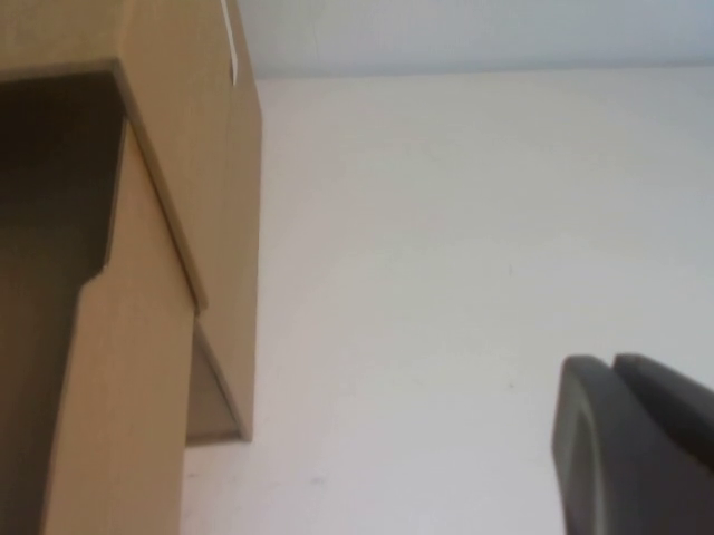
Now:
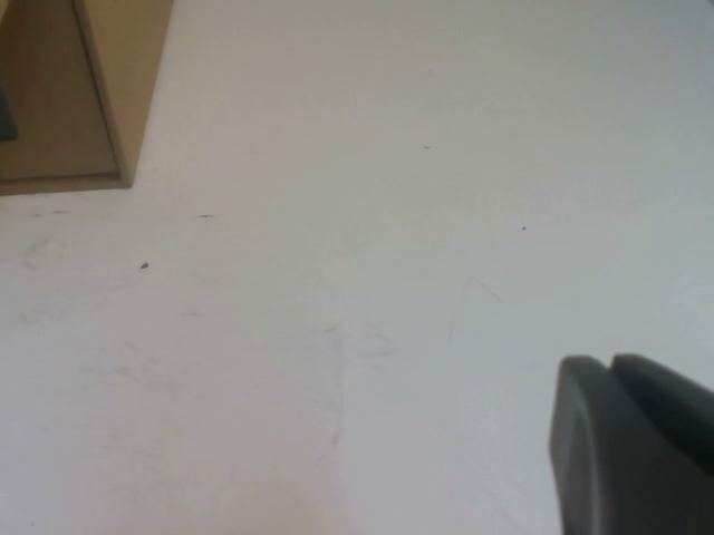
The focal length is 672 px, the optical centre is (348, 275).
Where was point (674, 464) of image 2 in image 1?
on the gripper
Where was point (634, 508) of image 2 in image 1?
on the gripper
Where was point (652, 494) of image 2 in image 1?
on the gripper
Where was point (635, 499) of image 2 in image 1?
on the gripper
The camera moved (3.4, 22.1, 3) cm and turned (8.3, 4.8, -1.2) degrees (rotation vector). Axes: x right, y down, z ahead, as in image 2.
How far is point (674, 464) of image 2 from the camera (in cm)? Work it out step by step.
Same point in image 1: it moves with the camera, so can't triangulate
Estimated depth ≈ 4.8 cm
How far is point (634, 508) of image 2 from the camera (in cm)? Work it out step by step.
Same point in image 1: it moves with the camera, so can't triangulate
Estimated depth ≈ 4.5 cm
